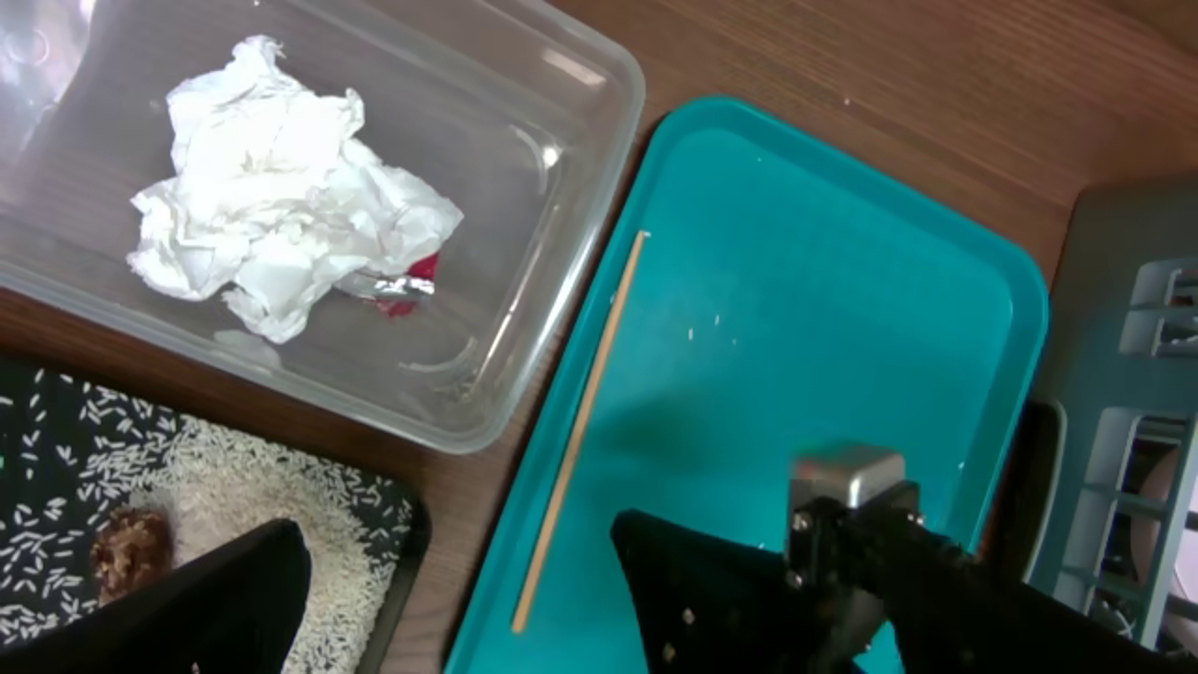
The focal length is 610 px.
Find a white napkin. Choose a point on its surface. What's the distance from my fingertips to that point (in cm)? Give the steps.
Where the fingertips would meet: pixel (595, 554), depth ≈ 9.5 cm
White napkin: pixel (281, 188), depth ≈ 27.4 cm
Ahead = object depth − fingertip depth = 27.4 − 9.5 = 17.9 cm
Right of the fingertips ≈ -14.4 cm
Down from the fingertips ≈ -10.2 cm
Straight-line distance = √(ahead² + right² + down²) = √(17.9² + (-14.4)² + (-10.2)²) = 25.1 cm
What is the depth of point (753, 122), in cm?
36.9
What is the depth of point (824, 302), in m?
0.392
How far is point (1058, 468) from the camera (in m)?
0.394
